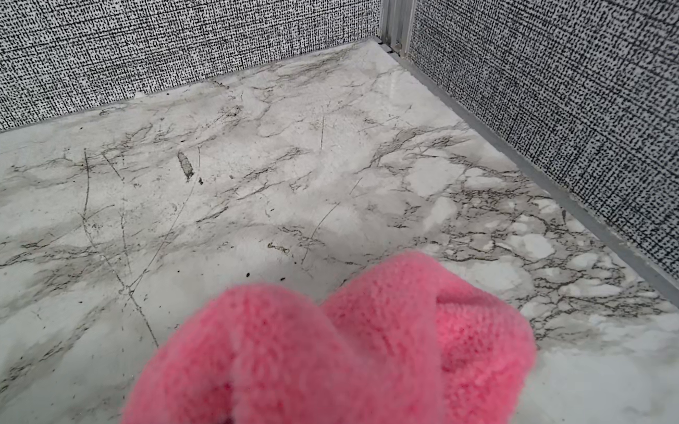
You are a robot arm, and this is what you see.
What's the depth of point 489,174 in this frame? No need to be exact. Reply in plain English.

Maybe 34 centimeters.

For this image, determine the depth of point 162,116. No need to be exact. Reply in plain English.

Somewhere near 40 centimeters.

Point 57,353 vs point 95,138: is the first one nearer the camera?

Yes.

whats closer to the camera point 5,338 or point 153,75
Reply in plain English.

Looks like point 5,338.

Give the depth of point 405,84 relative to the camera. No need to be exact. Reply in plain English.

44 centimeters.

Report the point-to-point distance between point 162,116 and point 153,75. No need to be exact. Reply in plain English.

It's about 6 centimeters.

